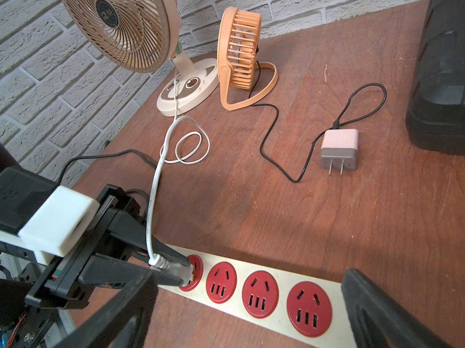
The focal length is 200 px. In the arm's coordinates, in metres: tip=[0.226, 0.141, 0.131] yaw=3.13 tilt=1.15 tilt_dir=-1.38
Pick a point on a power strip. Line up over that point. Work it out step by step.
Power strip: pixel (336, 337)
Spot straight below the gripper: (298, 302)
Gap right in the picture ≈ 0.024 m
Gap up in the picture ≈ -0.022 m
Picture right, in the arm's axes = (cos(yaw), sin(yaw)) = (cos(3.13), sin(3.13)) = (-1.000, 0.012)
Picture up, in the arm's axes = (-sin(yaw), cos(yaw)) = (-0.012, -1.000)
Move = gap right × picture right + gap up × picture up = 0.024 × (-1.000, 0.012) + (-0.022) × (-0.012, -1.000) = (-0.024, 0.022) m
New position = tip + move = (0.226, 0.141) + (-0.024, 0.022) = (0.202, 0.163) m
Length of the move = √((-0.024)² + 0.022²) = 0.033 m
Lined up already (within 0.02 m)? 0.033 ≥ 0.02, so no
